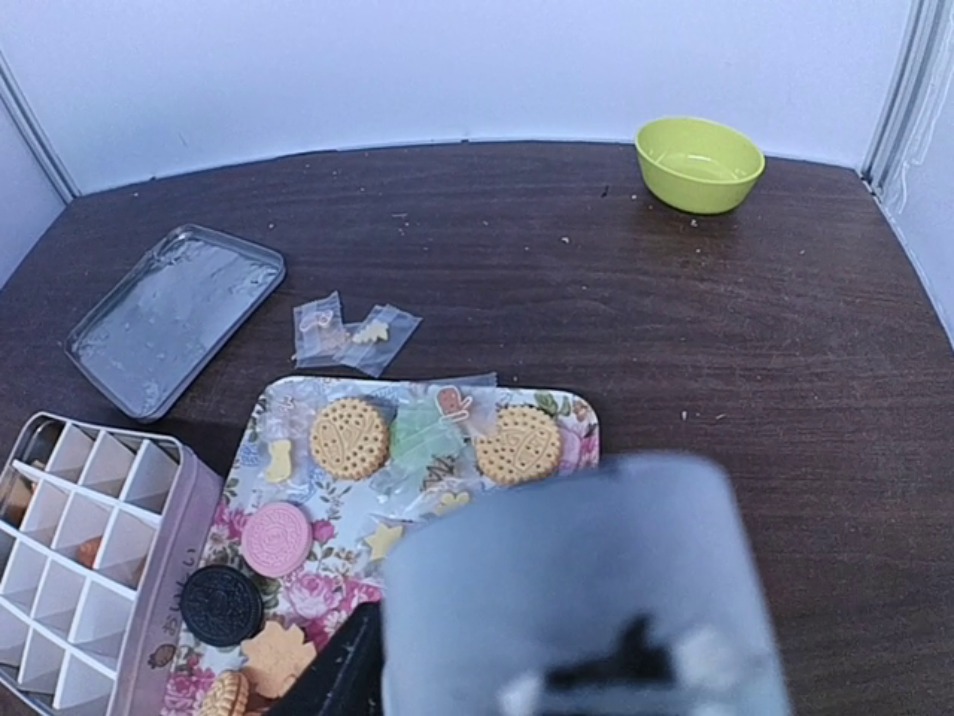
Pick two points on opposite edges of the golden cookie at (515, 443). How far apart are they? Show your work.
Actual size: about 4.6 cm
Opposite edges: (475, 450), (559, 437)
Size in the image = sqrt((559 - 475)^2 + (450 - 437)^2) = 85 px
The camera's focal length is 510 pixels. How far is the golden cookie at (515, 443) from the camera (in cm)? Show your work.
Depth = focal length * actual size / size in the image = 510 * 4.6 / 85 = 27.6 cm
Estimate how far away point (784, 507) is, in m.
0.24
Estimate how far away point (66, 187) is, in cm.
62.1
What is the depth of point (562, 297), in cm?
35.3
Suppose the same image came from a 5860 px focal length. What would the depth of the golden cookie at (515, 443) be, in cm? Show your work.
Depth = focal length * actual size / size in the image = 5860 * 4.6 / 85 = 317.1 cm
